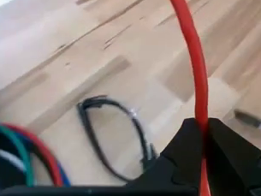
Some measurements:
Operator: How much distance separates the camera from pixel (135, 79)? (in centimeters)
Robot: 28.8
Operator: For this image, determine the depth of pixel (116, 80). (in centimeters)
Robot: 28.5
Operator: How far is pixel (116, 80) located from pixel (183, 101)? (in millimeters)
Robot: 71
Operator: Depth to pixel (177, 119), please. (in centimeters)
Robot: 27.0
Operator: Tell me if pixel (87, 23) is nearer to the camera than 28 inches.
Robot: yes
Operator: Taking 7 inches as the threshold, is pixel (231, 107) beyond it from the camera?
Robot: yes
